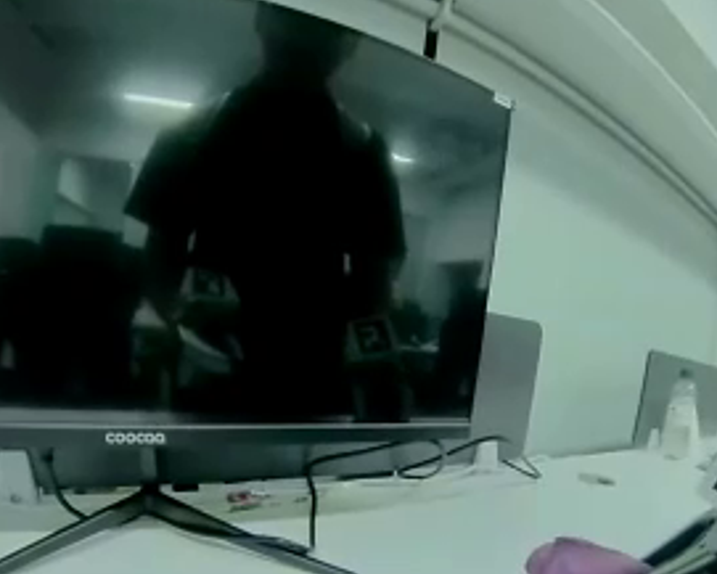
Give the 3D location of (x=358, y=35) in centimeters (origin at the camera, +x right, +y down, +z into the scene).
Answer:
(-0.4, -22.1, 34.5)

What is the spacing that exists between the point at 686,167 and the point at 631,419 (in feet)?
3.371

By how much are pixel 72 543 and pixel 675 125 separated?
1.739m

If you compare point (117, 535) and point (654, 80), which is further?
point (654, 80)

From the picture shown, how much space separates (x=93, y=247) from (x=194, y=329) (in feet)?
0.299

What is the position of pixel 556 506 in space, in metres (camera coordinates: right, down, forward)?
(0.257, 0.276, 0.420)

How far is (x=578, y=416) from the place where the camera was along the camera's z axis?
3.428ft

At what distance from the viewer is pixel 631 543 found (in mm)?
313

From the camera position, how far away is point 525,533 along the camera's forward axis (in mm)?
348

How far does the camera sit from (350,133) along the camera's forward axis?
33.8 cm

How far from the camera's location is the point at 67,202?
260mm

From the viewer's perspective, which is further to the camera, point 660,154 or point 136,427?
point 660,154

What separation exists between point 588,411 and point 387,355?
1041mm

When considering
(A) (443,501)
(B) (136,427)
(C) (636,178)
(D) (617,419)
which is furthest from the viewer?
(C) (636,178)

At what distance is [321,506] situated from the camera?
1.295ft

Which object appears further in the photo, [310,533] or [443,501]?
[443,501]

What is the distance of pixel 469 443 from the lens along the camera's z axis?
1.786 ft

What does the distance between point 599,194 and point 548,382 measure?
615 mm

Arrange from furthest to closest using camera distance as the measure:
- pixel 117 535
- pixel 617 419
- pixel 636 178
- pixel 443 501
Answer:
pixel 636 178 > pixel 617 419 > pixel 443 501 > pixel 117 535

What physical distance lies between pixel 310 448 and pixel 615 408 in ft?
3.777

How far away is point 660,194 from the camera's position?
4.259 feet

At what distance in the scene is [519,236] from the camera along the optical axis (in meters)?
0.984

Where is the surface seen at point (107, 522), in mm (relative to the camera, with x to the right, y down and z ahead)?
(-229, 189, 285)
